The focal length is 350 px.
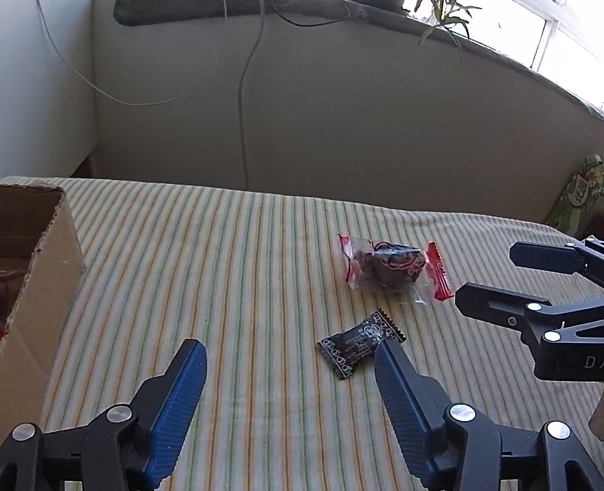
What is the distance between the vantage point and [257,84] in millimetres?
555

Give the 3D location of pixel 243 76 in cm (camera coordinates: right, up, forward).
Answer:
(-9.9, 29.2, 54.4)

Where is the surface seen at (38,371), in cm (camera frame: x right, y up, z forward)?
(-13.4, -6.3, 13.0)

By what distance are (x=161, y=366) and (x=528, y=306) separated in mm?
191

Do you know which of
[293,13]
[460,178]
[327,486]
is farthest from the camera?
[460,178]

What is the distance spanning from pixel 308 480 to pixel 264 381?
0.200 ft

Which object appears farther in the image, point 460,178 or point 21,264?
point 460,178

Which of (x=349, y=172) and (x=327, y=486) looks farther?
(x=349, y=172)

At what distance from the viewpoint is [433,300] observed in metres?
0.253

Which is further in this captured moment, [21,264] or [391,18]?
[391,18]

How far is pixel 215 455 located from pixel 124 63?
2.038 feet

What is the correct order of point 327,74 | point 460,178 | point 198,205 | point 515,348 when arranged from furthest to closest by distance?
point 460,178 → point 327,74 → point 198,205 → point 515,348

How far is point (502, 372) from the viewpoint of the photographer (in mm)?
209

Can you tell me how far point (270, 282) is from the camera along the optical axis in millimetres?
237

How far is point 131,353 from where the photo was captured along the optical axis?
175mm

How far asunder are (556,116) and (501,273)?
653 millimetres

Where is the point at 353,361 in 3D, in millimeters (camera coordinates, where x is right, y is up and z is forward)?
(31, -68, 195)

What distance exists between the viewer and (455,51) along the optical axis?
54.1cm

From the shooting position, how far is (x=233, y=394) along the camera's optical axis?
0.172m

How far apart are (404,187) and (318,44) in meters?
0.352

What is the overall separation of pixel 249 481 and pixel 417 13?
627 millimetres

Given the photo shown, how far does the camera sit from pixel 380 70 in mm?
558

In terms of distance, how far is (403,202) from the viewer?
74.9 cm
